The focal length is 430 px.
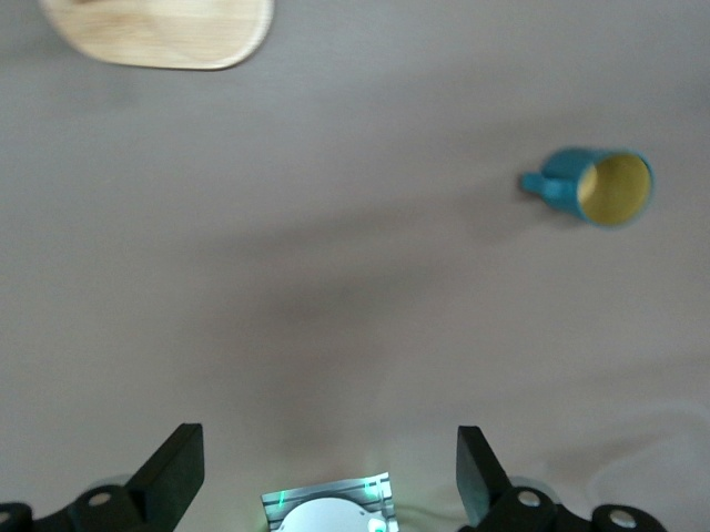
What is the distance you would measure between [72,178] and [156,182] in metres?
0.092

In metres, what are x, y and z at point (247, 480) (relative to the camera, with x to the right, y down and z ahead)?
(-0.165, 0.313, 0.637)

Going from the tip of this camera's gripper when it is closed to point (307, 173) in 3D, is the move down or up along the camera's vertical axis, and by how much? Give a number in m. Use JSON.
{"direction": "up", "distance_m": 0.174}

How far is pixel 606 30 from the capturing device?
466mm

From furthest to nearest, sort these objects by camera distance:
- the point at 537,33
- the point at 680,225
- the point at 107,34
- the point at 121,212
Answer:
1. the point at 680,225
2. the point at 121,212
3. the point at 537,33
4. the point at 107,34

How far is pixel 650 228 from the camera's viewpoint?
1.806 feet

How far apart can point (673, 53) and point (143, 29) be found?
572mm

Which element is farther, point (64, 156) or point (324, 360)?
point (324, 360)

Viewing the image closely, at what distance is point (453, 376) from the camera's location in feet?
1.976

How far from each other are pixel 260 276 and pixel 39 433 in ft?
1.263

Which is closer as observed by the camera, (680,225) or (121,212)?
(121,212)

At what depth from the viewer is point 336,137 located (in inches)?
19.02

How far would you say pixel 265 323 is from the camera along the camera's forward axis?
0.553 metres

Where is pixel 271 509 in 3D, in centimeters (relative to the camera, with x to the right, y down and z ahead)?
(-13.4, 36.7, 65.7)

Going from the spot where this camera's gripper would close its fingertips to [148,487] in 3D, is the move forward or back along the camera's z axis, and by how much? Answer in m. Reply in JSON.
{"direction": "back", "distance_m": 0.050}

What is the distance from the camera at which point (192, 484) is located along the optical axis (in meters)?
0.142

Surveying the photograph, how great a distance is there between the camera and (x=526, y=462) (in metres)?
0.667

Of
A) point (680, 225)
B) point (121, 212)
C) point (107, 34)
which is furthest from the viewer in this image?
point (680, 225)

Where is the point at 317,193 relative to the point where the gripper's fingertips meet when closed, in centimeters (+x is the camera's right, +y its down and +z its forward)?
(-3.7, -15.3, 33.8)

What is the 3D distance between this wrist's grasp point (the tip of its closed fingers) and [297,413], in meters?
0.467

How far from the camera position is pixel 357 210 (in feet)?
1.682

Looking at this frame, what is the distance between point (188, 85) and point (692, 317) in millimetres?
718

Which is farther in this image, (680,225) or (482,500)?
(680,225)

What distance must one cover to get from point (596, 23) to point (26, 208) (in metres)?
0.666

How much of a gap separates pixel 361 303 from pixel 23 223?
40.4 cm

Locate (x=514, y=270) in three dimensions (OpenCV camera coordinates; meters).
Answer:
(0.201, 0.000, 0.555)

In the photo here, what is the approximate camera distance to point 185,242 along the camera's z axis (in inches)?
20.07
